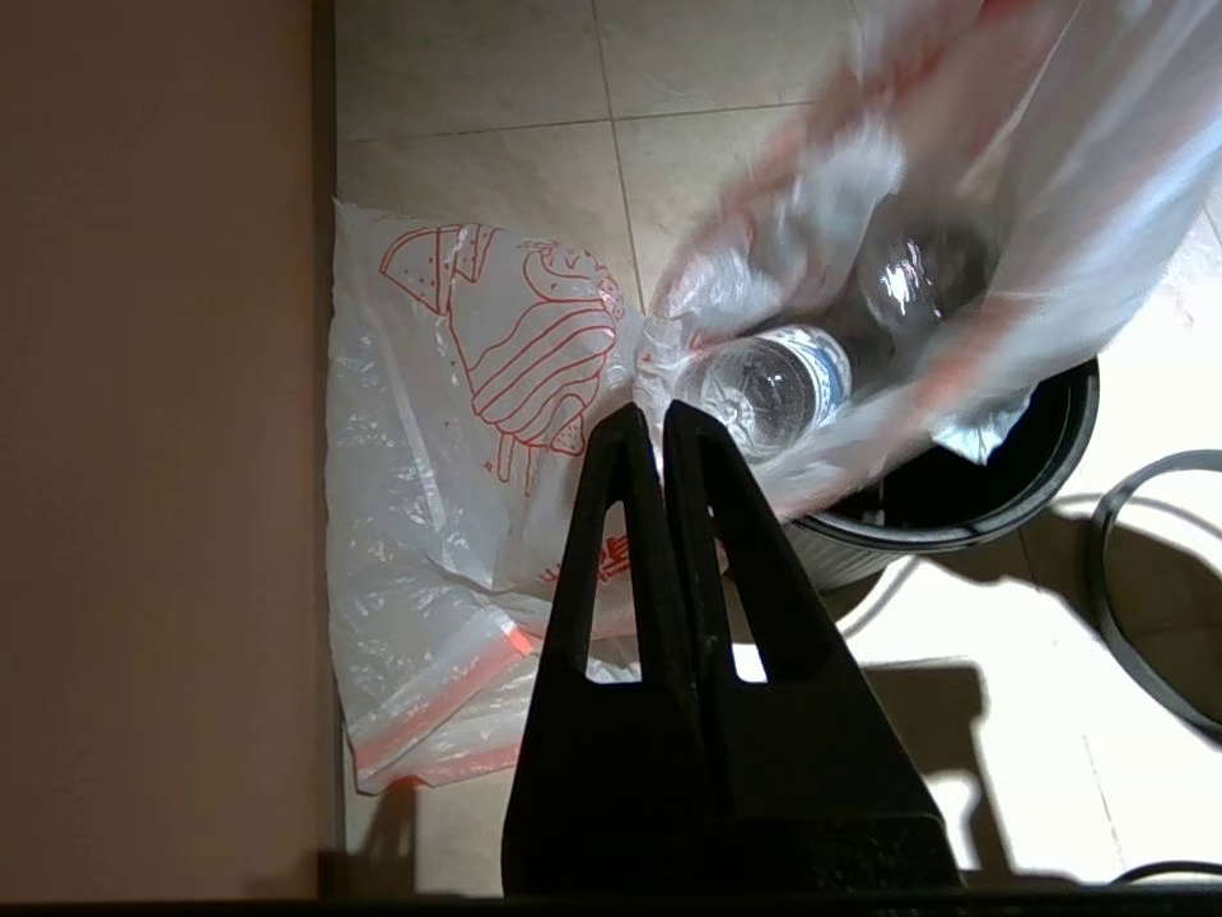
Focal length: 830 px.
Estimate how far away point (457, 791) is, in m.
0.657
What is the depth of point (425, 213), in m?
0.868
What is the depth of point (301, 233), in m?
0.675
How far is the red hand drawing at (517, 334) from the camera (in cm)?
64.5
